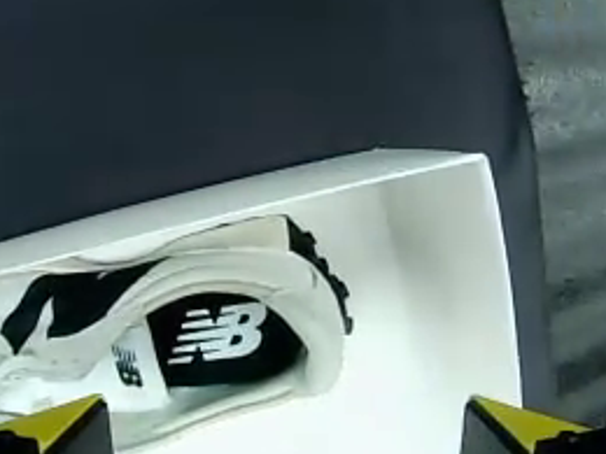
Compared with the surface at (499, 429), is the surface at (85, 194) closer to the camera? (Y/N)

N.

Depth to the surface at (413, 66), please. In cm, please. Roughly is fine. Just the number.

30

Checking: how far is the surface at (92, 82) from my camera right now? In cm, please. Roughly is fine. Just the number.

28

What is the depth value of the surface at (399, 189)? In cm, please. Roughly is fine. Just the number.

28

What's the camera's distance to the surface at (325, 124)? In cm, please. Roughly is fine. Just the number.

30

